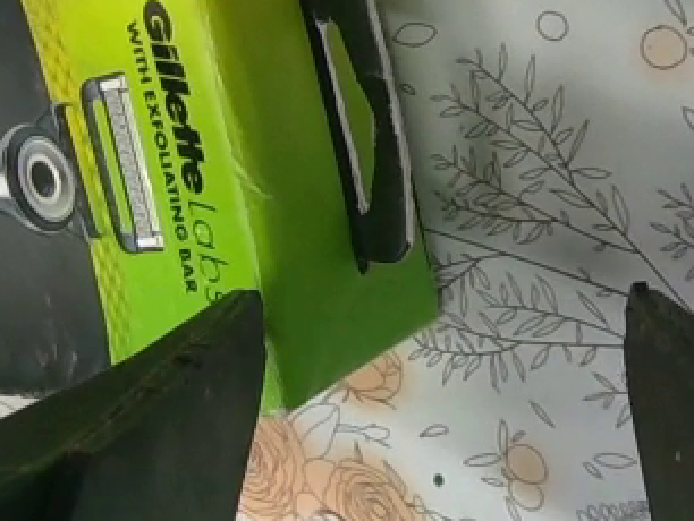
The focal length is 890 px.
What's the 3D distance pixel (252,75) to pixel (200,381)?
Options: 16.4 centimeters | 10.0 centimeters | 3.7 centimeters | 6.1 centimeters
6.1 centimeters
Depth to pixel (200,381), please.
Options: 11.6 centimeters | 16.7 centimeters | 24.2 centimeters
11.6 centimeters
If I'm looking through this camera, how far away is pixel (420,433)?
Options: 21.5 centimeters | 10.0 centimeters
21.5 centimeters
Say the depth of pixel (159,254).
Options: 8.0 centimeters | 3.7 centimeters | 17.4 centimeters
17.4 centimeters
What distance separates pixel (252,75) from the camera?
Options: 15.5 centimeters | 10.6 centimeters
15.5 centimeters
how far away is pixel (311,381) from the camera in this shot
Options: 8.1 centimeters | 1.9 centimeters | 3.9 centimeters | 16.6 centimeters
16.6 centimeters
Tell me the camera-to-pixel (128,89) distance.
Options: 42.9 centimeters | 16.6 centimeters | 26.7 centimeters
16.6 centimeters
